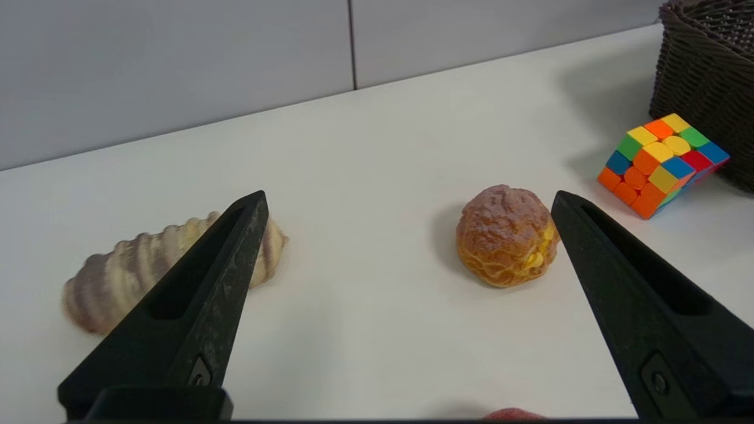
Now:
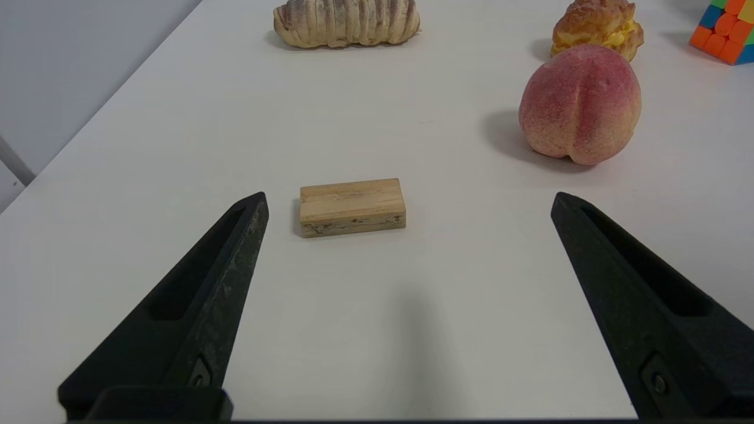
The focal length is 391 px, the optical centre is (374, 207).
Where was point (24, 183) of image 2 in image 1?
out of view
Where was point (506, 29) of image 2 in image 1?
[396, 198]
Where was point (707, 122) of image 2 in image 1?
hidden
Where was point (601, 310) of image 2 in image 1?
on the gripper
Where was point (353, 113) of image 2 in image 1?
out of view
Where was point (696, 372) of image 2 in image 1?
on the gripper
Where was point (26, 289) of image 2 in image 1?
out of view
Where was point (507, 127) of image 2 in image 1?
out of view
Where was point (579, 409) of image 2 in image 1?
out of view
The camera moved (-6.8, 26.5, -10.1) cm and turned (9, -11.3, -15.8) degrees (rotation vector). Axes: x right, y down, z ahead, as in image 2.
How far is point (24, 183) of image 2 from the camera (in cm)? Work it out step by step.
Match in image 1: out of view, so can't triangulate
Depth ≈ 27.0 cm
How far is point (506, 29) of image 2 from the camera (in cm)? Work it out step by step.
Match in image 1: (396, 198)
Lens distortion: small
With the camera's turn undone = (396, 198) rotated by (-9, 11.3, 15.8) degrees = (468, 277)
Parallax in y = 277 − 29 = 248 px
Pixels from centre = 277 − 207 = 70 px
Depth = (focal length × move down − pixels from centre × move ahead) / parallax = (391 × 26.5 − 70 × (-10.1)) / 248 = (10361.5 − (-707)) / 248 = 11068.5 / 248 = 44.6 cm
